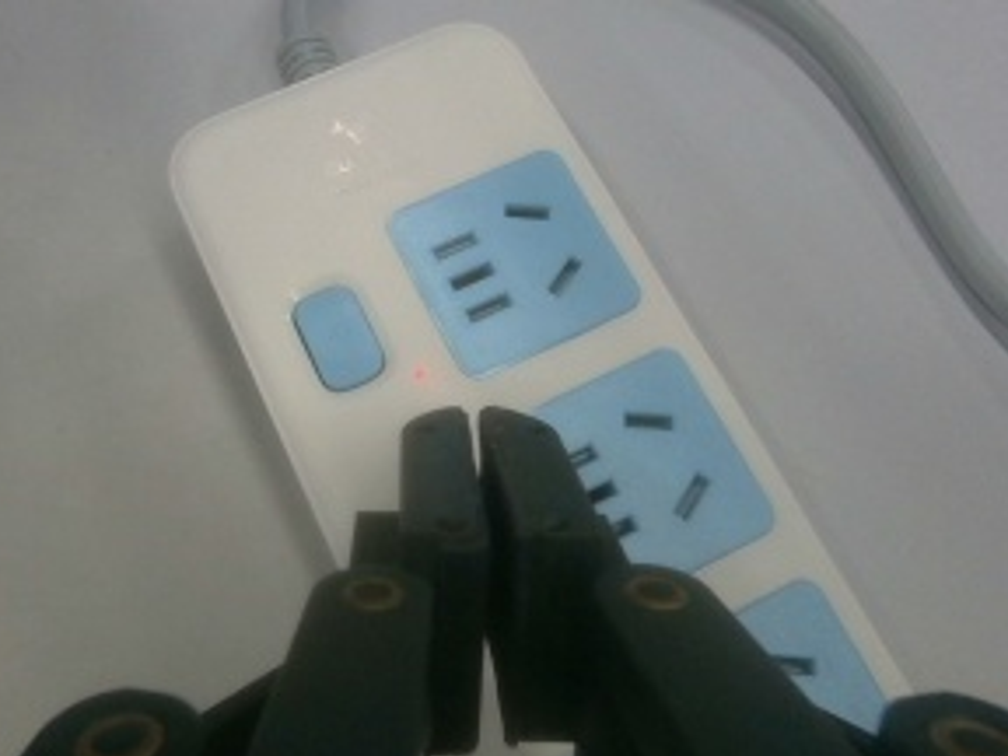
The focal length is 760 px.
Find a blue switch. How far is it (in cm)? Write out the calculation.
Location: (341, 341)
Opposite edges: (316, 292), (361, 383)
Size in pixels = sqrt((361 - 316)^2 + (383 - 292)^2) = 102 px
Physical size ≈ 1.8 cm
Depth = focal length * physical size / size in pixels = 760 * 1.8 / 102 = 13.4 cm
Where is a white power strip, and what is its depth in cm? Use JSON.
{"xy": [435, 274], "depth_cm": 13.0}
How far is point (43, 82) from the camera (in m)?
0.174
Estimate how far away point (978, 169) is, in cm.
16.9
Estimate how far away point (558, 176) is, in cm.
13.5
